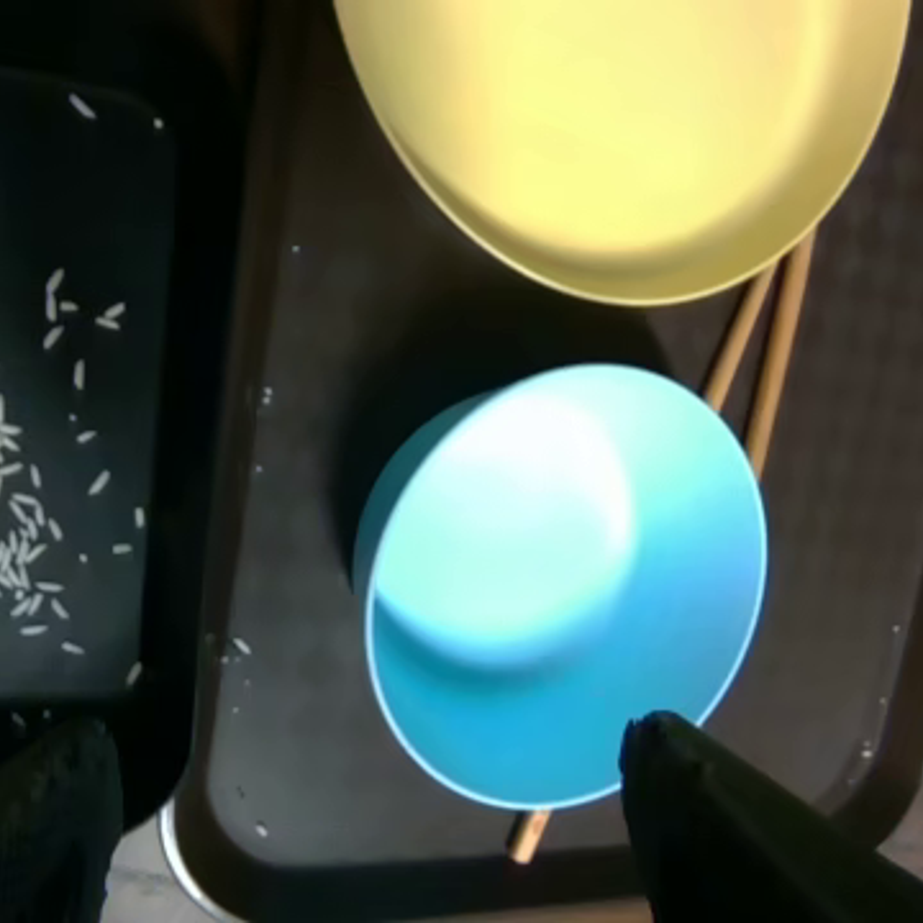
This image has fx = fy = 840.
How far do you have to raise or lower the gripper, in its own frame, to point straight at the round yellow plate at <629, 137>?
In the gripper frame, the vertical correction needed to align with the round yellow plate at <629, 137> is 5.1 centimeters up.
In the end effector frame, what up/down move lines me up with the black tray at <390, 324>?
On the wrist cam picture, the black tray at <390, 324> is away from where the fingers aim, vertically, by 0.4 centimeters up.
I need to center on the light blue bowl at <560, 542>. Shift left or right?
In this image, the light blue bowl at <560, 542> sits on the gripper's right.
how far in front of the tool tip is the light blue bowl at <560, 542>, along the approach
Projected onto the approach axis, the distance from the fingertips to the light blue bowl at <560, 542> comes to 15.0 centimeters.
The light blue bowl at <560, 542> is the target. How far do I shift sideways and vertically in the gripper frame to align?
To line the gripper up with the light blue bowl at <560, 542> in its own frame, it should move 6.0 centimeters right and 6.3 centimeters down.
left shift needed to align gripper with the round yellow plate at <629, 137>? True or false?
False
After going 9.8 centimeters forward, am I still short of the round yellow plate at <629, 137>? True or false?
True
